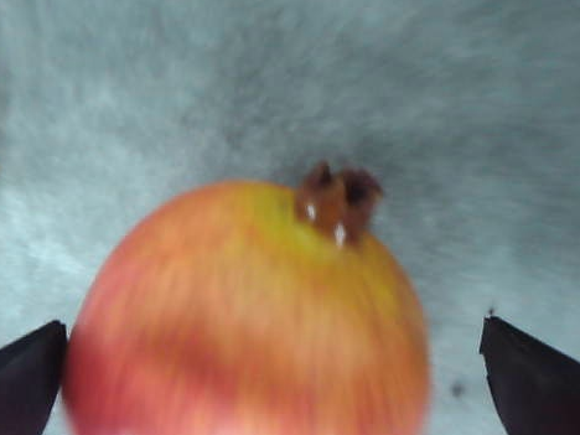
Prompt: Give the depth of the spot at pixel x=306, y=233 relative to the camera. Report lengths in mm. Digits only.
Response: 105

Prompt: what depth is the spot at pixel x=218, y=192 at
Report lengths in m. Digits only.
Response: 0.114

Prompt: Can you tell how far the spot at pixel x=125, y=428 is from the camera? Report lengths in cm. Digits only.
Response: 9.0

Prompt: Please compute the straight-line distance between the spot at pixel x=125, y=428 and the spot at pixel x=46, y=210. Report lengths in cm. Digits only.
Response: 10.9

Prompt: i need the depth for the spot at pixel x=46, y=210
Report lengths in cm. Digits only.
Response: 17.9

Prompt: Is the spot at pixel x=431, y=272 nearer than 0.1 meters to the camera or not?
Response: no

